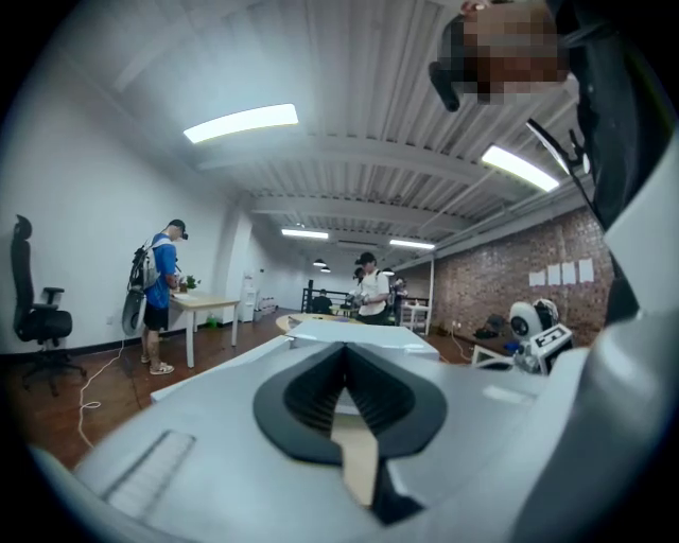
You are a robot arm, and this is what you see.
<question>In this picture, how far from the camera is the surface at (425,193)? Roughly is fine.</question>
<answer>~257 centimetres</answer>
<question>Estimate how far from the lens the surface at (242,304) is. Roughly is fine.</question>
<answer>~332 centimetres</answer>
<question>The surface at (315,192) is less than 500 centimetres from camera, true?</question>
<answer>yes</answer>
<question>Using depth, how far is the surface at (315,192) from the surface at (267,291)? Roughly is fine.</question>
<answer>~340 centimetres</answer>
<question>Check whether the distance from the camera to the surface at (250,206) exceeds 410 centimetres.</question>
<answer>no</answer>
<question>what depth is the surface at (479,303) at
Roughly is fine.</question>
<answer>~283 centimetres</answer>
